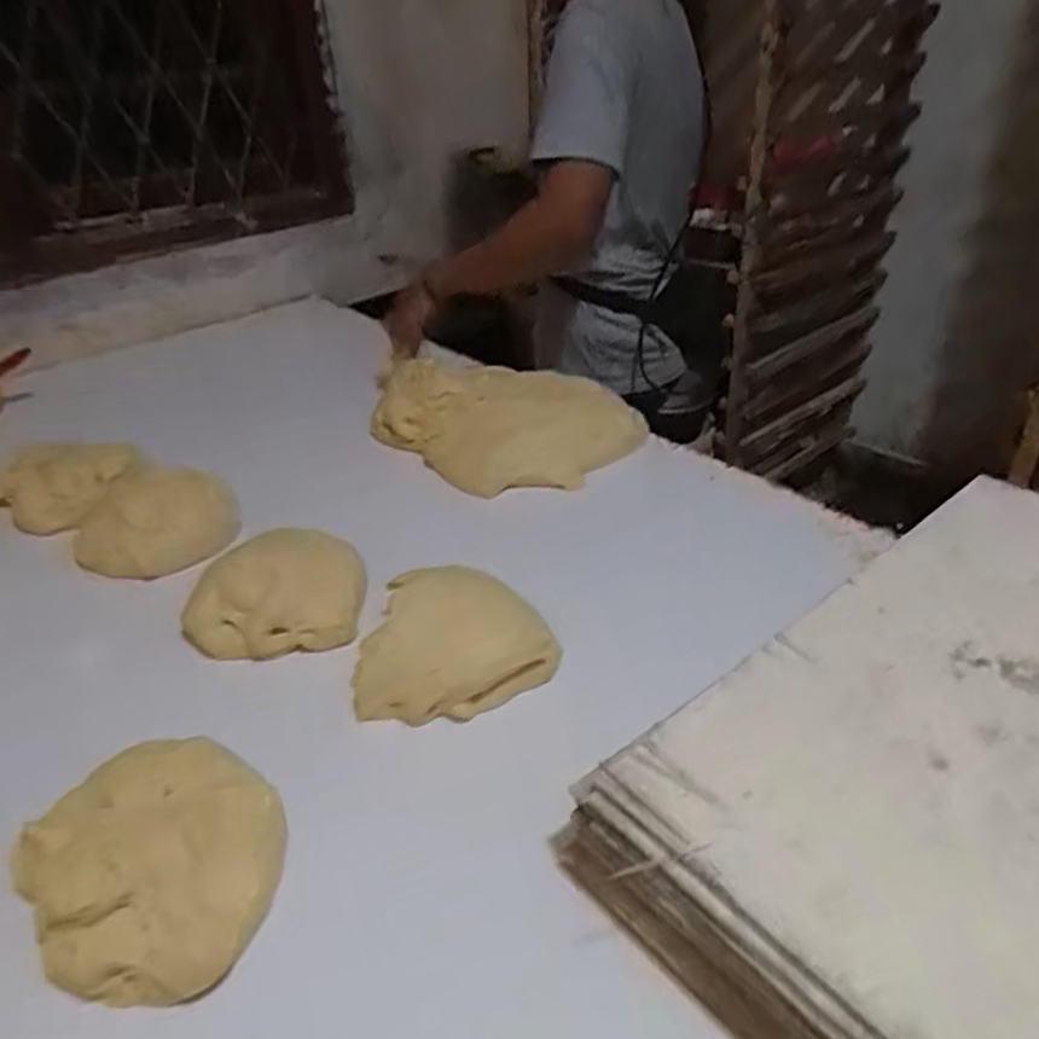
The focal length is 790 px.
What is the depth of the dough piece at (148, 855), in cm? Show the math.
Edges: (10, 871), (282, 871)
Physical size: about 19.7 cm
Size in the image = 282 - 10 = 272 px
Distance from the camera = focal length * physical size / size in the image = 790 * 19.7 / 272 = 57.2 cm
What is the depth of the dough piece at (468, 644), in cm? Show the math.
Edges: (358, 649), (561, 651)
Physical size: about 19.8 cm
Size in the image = sqrt((561 - 358)^2 + (651 - 649)^2) = 203 px
Distance from the camera = focal length * physical size / size in the image = 790 * 19.8 / 203 = 77.1 cm
